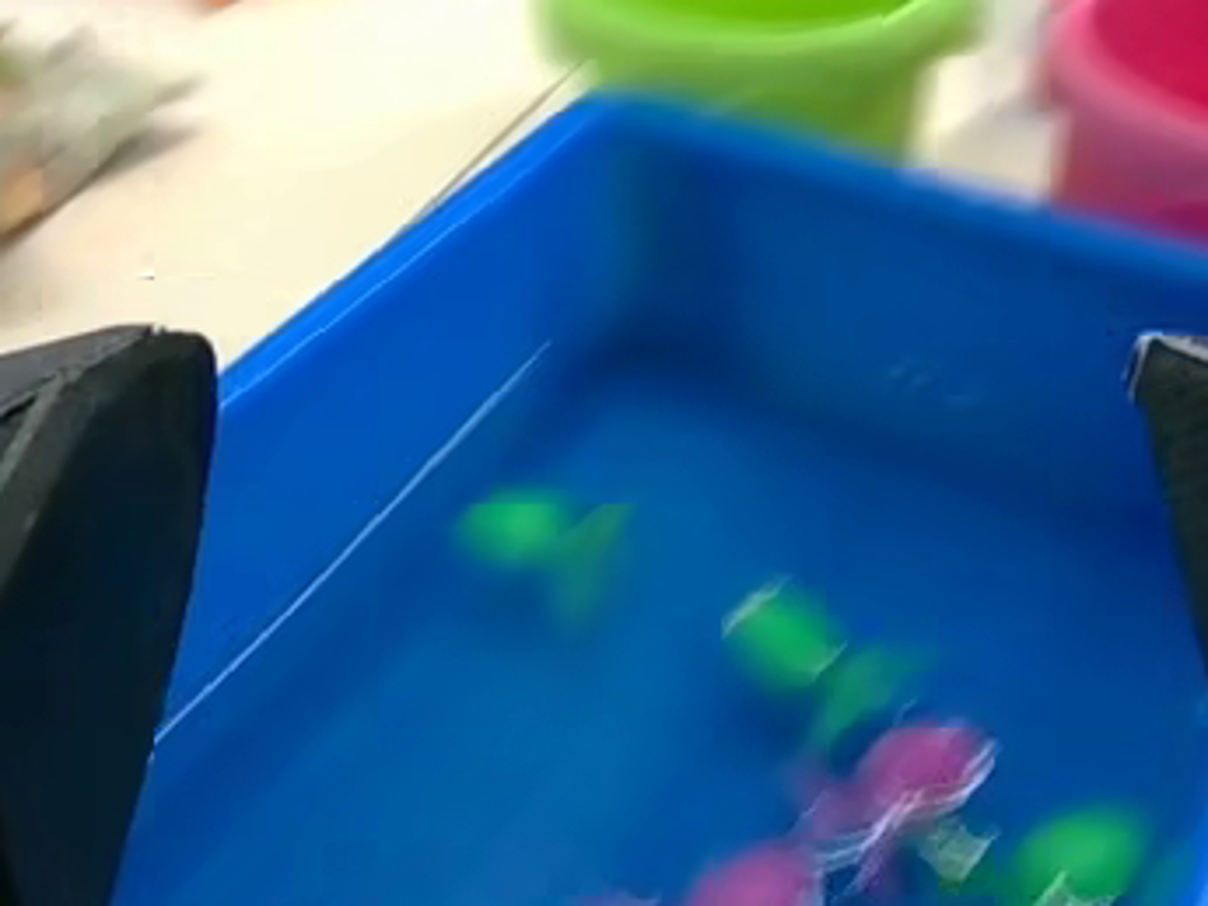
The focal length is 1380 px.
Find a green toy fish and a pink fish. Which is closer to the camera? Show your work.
Green toy fish: at (786, 638), depth ≈ 27.9 cm
Pink fish: at (919, 778), depth ≈ 24.9 cm
Depths: 24.9 < 27.9
Answer: pink fish
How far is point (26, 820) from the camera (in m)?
0.065
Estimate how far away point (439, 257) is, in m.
0.289
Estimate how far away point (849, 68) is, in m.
0.359
